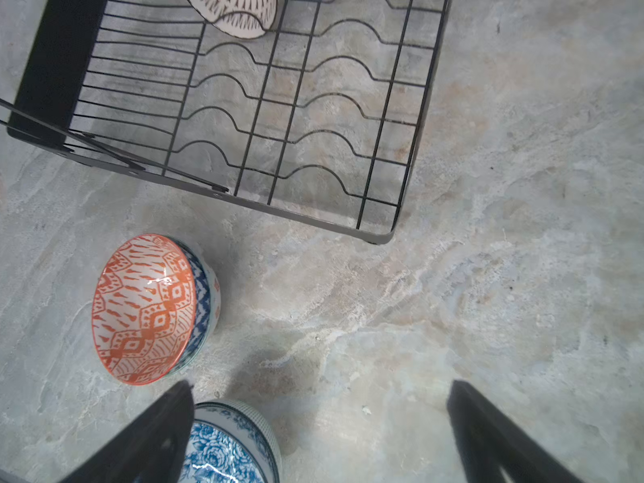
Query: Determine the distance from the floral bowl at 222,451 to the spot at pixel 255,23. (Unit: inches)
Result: ~14.8 in.
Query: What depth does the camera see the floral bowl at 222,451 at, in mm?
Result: ~189 mm.
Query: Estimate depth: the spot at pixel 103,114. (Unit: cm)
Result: ~35.2 cm.
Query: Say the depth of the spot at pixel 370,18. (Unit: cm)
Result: ~29.1 cm.
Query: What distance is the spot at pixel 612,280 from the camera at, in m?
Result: ~0.228 m.
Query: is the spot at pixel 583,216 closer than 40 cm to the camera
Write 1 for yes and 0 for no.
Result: 1
